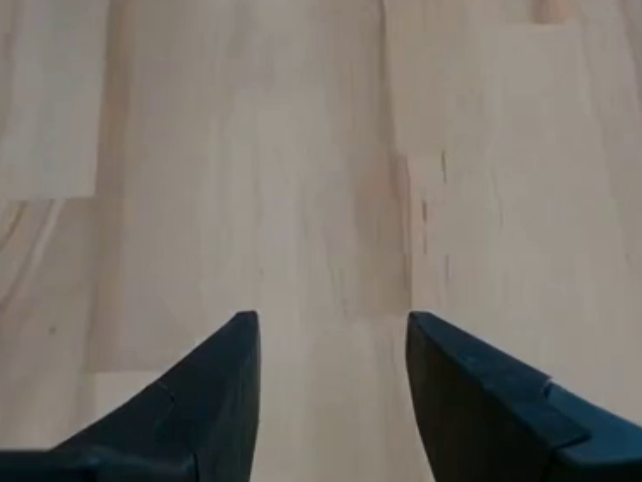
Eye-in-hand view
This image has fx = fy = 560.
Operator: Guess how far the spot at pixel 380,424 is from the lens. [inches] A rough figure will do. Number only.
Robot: 9
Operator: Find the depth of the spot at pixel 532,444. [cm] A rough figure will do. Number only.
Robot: 6
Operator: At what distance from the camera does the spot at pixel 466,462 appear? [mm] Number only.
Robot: 80
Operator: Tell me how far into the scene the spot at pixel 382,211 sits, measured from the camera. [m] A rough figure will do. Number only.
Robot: 0.25
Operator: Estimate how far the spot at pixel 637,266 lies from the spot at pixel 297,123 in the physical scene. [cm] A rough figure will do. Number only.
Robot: 16
